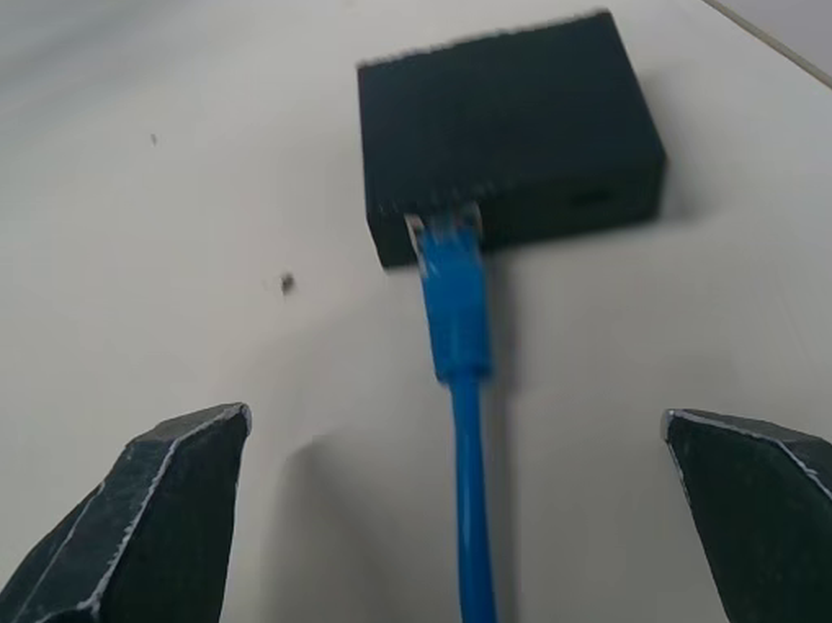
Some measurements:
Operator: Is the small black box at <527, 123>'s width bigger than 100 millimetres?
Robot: No
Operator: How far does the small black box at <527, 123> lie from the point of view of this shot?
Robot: From where the picture was taken, the small black box at <527, 123> is about 5.0 inches away.
